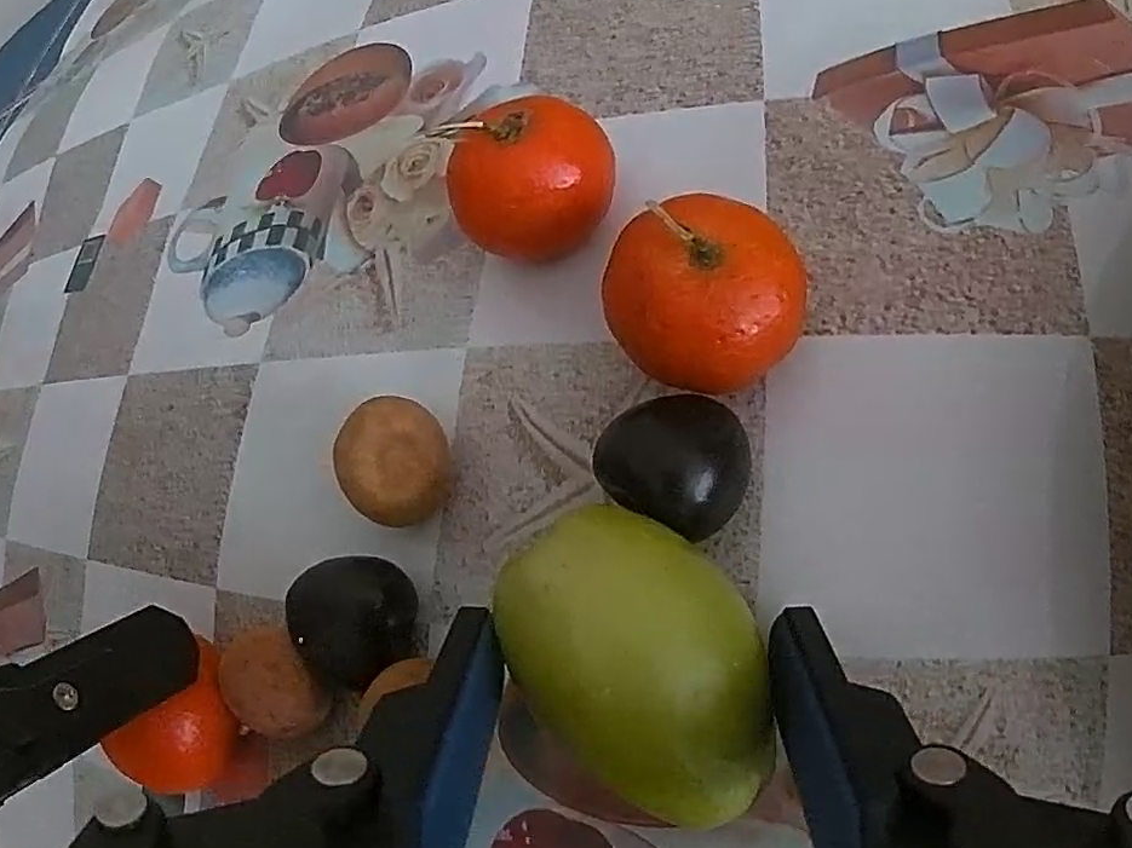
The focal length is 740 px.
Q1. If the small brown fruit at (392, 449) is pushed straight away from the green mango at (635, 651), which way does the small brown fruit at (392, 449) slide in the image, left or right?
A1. Left.

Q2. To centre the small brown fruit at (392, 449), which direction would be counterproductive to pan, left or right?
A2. Right.

